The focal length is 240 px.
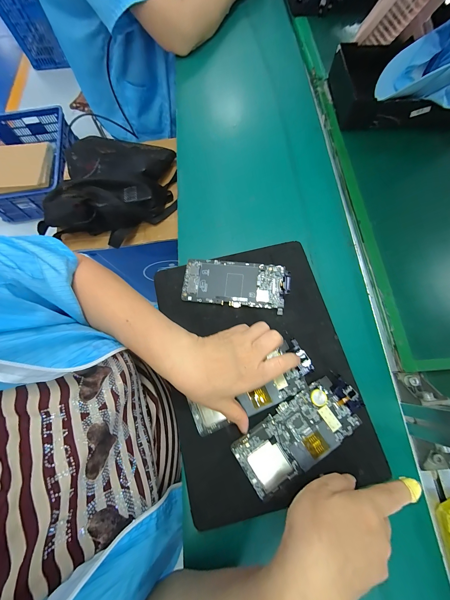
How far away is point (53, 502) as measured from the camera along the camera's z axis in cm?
16.5

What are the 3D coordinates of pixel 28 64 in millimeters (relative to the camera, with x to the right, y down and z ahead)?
(-1426, -1713, 1708)

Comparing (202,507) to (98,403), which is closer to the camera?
(98,403)

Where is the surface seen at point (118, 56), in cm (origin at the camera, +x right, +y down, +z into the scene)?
(-28.8, -65.9, 63.7)

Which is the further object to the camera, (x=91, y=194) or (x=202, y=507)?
(x=91, y=194)

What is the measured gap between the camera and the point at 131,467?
0.233 metres

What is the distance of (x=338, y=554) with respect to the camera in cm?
19.2

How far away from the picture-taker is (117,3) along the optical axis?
1.611 ft

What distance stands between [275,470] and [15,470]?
0.302 meters

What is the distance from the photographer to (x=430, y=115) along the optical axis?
422mm

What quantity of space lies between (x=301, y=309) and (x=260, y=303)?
63mm

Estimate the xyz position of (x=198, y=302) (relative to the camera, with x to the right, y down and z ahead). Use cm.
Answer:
(-4.2, 0.4, 36.6)

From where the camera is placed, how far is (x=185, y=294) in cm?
36.9

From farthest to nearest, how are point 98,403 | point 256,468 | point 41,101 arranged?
1. point 41,101
2. point 256,468
3. point 98,403

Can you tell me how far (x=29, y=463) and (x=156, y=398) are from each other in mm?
169

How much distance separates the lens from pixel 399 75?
431 mm

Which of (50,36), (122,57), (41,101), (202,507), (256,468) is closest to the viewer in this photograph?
(202,507)

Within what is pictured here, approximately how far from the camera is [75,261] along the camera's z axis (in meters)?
0.309

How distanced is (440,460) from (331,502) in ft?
0.589

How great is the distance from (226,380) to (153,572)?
0.700 feet

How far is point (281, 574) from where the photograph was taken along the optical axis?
19.1cm

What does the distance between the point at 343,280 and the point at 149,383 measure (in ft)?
1.835
